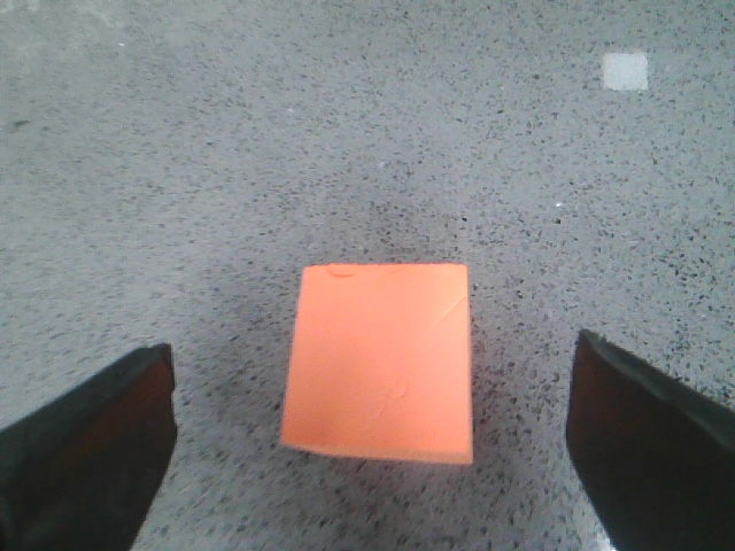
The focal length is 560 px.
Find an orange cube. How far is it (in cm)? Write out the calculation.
Pixel: (381, 370)
Opposite edges: (377, 265), (377, 458)
Apparent size = 458 - 265 = 193 px
Physical size: about 6.1 cm
Distance from the camera = focal length * physical size / apparent size = 560 * 6.1 / 193 = 17.7 cm
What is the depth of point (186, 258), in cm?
28.3
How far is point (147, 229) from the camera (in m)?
0.29
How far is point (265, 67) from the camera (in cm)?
32.9
